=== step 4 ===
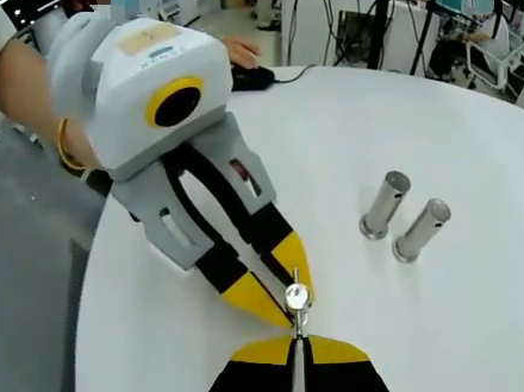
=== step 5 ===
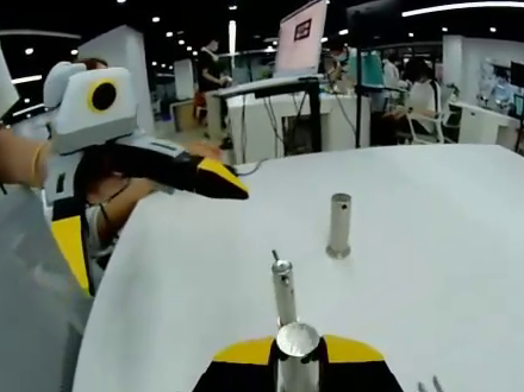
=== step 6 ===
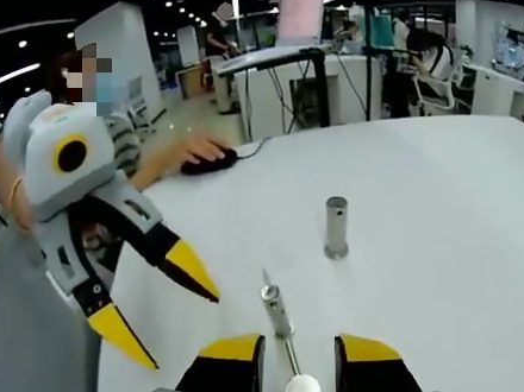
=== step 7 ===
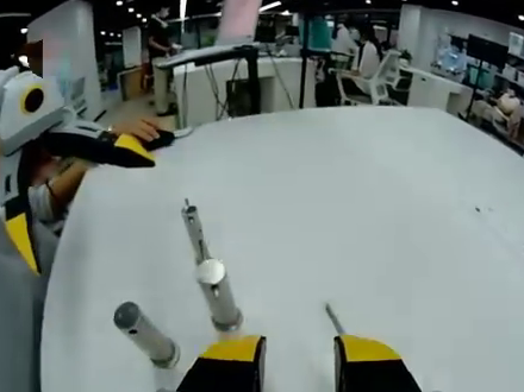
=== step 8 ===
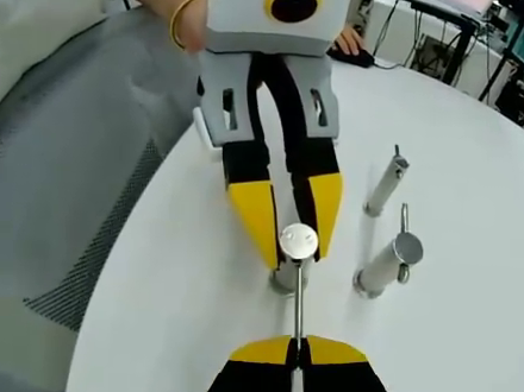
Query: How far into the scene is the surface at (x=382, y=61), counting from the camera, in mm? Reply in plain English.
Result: I'd estimate 420 mm.
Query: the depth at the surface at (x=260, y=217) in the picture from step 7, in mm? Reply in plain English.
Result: Roughly 282 mm from the viewpoint.
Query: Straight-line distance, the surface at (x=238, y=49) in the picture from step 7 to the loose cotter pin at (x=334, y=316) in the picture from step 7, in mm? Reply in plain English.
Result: Around 611 mm, point to point.
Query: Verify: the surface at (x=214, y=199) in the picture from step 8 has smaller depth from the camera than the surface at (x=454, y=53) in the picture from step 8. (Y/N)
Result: Y
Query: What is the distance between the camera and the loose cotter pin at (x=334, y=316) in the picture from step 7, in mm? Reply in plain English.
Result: 177 mm or so.
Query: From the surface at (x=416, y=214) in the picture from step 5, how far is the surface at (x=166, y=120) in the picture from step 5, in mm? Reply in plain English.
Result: 5742 mm or so.
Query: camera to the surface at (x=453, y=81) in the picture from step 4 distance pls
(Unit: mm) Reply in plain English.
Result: Around 1522 mm.
